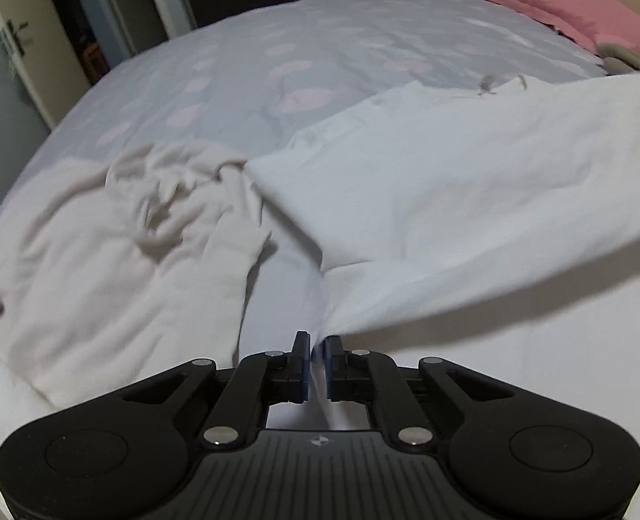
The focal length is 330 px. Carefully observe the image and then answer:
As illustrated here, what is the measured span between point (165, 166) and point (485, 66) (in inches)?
18.42

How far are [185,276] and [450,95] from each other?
336 mm

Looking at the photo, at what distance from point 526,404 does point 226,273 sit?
0.598 feet

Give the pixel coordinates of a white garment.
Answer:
(473, 177)

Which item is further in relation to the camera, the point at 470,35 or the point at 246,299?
the point at 470,35

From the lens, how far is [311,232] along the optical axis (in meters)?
0.202

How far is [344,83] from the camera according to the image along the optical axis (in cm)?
39.4

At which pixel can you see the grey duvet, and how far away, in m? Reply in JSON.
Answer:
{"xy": [238, 75], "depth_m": 0.497}

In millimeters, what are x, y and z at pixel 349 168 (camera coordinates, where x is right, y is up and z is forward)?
(21, 67, 237)

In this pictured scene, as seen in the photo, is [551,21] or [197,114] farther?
[551,21]

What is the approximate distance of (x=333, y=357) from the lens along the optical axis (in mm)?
113

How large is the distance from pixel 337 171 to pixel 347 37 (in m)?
0.491

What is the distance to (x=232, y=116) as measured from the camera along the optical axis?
385 mm

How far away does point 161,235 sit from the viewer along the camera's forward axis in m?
0.218

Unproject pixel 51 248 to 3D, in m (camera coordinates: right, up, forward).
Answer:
(-0.216, 0.010, 0.203)

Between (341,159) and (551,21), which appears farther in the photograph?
(551,21)

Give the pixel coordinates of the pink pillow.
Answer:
(583, 13)

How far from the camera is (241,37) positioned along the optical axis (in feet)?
2.352

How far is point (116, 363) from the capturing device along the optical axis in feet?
0.560

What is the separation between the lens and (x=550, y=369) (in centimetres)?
14.5
